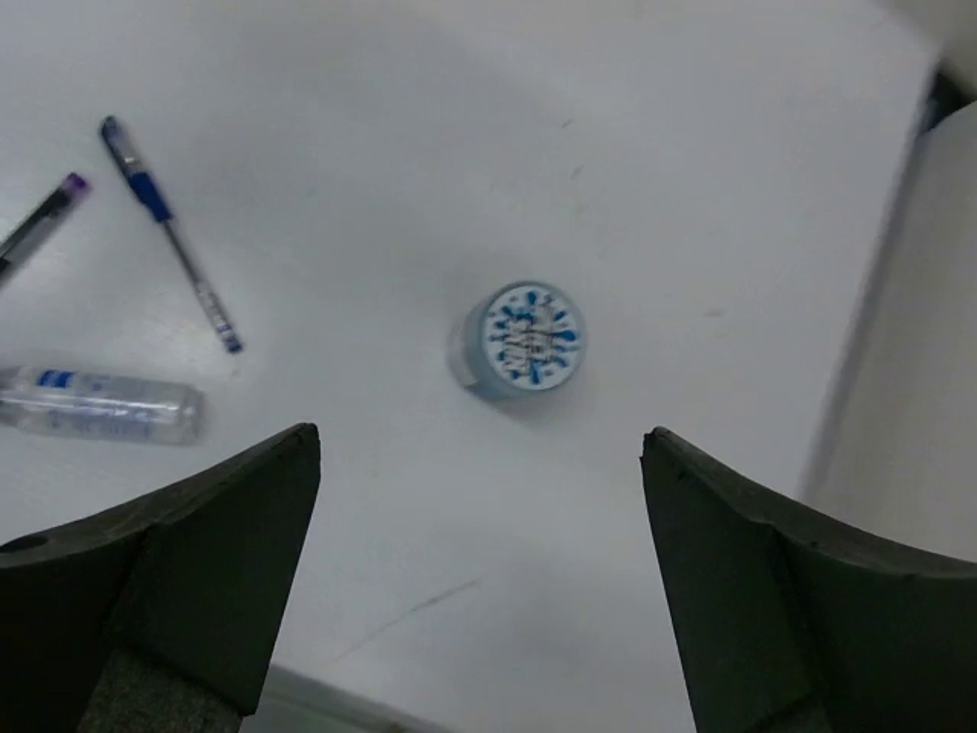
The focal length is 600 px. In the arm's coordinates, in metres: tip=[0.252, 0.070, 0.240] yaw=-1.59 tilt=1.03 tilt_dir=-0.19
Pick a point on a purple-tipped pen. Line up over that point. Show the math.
Purple-tipped pen: at (38, 226)
Spot straight below the gripper: (386, 442)
Gap right in the image ≈ -0.192 m
Gap up in the image ≈ 0.113 m
Image right, in the arm's axes = (cos(yaw), sin(yaw)) = (cos(-1.59), sin(-1.59)) = (-0.019, -1.000)
Image up, in the arm's axes = (-sin(yaw), cos(yaw)) = (1.000, -0.019)
Move = gap right · image right + gap up · image up = -0.192 · (-0.019, -1.000) + 0.113 · (1.000, -0.019) = (0.117, 0.190) m
New position = tip + move = (0.252, 0.070) + (0.117, 0.190) = (0.369, 0.260) m
Distance to move = √(0.117² + 0.190²) = 0.223 m
Already lined up (within 0.02 m)? 0.223 ≥ 0.02, so no
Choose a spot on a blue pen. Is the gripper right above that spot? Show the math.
Blue pen: at (148, 191)
Spot straight below the gripper: (386, 442)
Gap right in the image ≈ -0.140 m
Gap up in the image ≈ 0.139 m
Image right, in the arm's axes = (cos(yaw), sin(yaw)) = (cos(-1.59), sin(-1.59)) = (-0.019, -1.000)
Image up, in the arm's axes = (-sin(yaw), cos(yaw)) = (1.000, -0.019)
Move = gap right · image right + gap up · image up = -0.140 · (-0.019, -1.000) + 0.139 · (1.000, -0.019) = (0.142, 0.137) m
New position = tip + move = (0.252, 0.070) + (0.142, 0.137) = (0.394, 0.207) m
Distance to move = √(0.142² + 0.137²) = 0.197 m
Lined up (within 0.02 m)? 0.197 ≥ 0.02, so no
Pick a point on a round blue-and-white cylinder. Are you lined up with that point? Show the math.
Round blue-and-white cylinder: at (521, 341)
Spot straight below the gripper: (386, 442)
Gap right in the image ≈ 0.064 m
Gap up in the image ≈ 0.055 m
Image right, in the arm's axes = (cos(yaw), sin(yaw)) = (cos(-1.59), sin(-1.59)) = (-0.019, -1.000)
Image up, in the arm's axes = (-sin(yaw), cos(yaw)) = (1.000, -0.019)
Move = gap right · image right + gap up · image up = 0.064 · (-0.019, -1.000) + 0.055 · (1.000, -0.019) = (0.054, -0.065) m
New position = tip + move = (0.252, 0.070) + (0.054, -0.065) = (0.306, 0.005) m
Distance to move = √(0.054² + (-0.065)²) = 0.085 m
Lined up (within 0.02 m)? 0.085 ≥ 0.02, so no
